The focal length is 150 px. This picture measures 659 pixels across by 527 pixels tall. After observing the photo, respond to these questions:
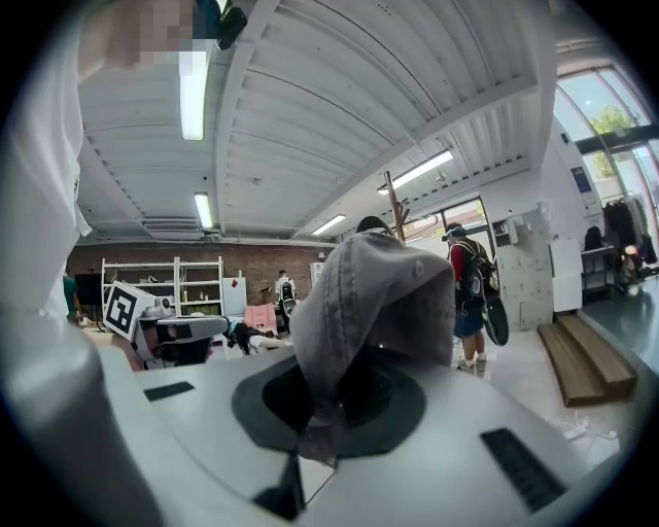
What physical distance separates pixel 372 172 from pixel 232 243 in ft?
12.929

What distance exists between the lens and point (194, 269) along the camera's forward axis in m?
3.212

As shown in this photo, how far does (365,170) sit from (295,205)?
1.676m

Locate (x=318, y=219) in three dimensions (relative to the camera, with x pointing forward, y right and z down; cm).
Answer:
(417.8, -34.5, -120.6)

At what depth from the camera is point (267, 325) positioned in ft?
10.322

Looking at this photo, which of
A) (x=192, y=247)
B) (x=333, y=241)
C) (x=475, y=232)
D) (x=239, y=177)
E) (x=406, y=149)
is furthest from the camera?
(x=333, y=241)

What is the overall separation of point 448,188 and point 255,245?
5117 mm

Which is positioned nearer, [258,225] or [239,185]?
[239,185]

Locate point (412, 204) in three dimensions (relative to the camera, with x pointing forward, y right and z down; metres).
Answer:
(3.435, 1.993, -1.456)

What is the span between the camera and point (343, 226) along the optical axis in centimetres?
487.6

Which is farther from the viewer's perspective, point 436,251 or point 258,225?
point 258,225

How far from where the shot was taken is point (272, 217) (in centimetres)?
363.3

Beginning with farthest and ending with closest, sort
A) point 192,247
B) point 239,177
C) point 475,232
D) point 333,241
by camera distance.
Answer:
1. point 333,241
2. point 192,247
3. point 475,232
4. point 239,177

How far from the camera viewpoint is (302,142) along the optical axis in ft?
5.416

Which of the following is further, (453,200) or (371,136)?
(453,200)

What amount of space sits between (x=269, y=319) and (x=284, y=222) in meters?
2.491

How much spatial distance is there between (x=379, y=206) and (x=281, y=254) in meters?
3.166

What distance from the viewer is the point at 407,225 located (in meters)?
4.018

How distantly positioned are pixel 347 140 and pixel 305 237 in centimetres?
361.6

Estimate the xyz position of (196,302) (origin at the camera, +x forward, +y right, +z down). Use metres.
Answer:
(2.819, -3.061, 0.877)

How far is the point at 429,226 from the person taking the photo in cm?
345.7

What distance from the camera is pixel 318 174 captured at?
232.0cm

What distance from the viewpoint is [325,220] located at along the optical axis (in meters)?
4.258
